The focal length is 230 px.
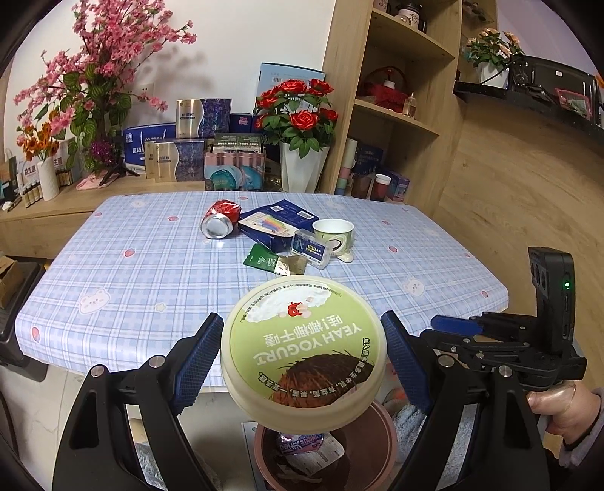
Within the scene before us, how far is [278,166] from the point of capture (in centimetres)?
95.9

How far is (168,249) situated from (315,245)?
0.296 meters

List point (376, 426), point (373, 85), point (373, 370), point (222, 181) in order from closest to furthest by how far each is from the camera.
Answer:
point (373, 370) → point (376, 426) → point (222, 181) → point (373, 85)

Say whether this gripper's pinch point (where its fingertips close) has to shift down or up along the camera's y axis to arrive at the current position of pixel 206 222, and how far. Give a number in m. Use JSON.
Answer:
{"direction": "up", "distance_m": 0.093}

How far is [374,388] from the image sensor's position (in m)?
0.087

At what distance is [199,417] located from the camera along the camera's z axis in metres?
0.531

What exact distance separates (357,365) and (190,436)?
71.8 centimetres

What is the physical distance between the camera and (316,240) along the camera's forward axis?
0.431 m

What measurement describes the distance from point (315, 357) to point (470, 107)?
1.110 metres

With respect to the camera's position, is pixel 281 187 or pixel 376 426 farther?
pixel 281 187

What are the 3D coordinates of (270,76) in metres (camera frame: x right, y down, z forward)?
(-0.123, -0.709, 0.745)

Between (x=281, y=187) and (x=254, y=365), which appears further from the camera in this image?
(x=281, y=187)

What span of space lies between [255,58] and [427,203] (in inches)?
39.54

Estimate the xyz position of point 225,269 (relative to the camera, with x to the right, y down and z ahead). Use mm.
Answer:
(-135, 33, 405)

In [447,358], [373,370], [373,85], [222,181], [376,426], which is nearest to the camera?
[447,358]

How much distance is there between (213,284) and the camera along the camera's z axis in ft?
1.205

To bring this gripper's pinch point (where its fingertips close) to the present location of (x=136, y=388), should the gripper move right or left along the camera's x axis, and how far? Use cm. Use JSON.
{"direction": "left", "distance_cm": 5.4}

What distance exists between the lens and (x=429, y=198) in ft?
2.952

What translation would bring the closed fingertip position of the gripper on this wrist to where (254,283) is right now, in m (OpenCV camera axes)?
(-0.078, 0.020, 0.257)

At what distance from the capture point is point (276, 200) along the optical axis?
2.287 feet

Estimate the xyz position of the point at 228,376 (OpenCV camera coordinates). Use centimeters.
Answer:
(-3.2, 5.5, 8.9)

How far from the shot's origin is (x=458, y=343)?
158mm

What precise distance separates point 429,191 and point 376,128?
41.7cm

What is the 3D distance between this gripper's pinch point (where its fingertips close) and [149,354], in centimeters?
24.5

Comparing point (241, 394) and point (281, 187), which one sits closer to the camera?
point (241, 394)

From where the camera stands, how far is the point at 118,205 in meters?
0.532

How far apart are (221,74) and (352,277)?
3.224 ft
